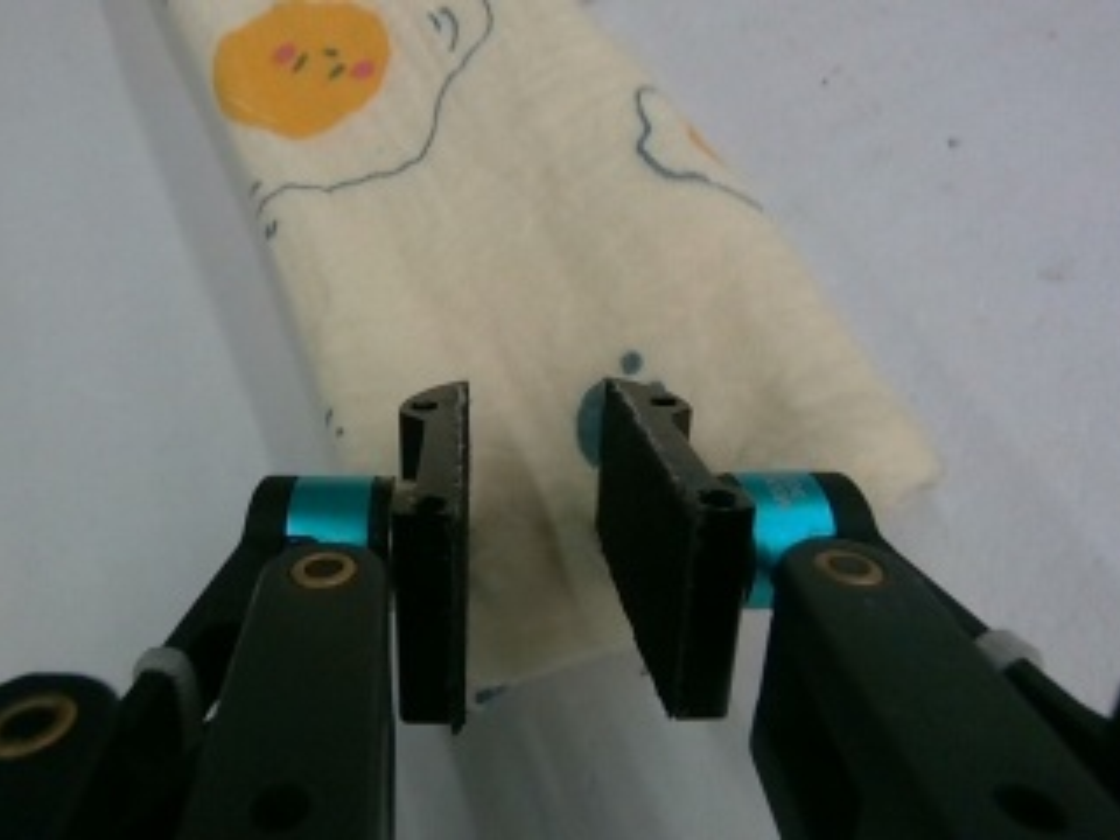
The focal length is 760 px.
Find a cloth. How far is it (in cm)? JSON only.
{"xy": [526, 246], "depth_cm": 13.0}
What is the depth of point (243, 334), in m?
0.144
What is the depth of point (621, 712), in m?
0.106
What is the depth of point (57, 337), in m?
0.151
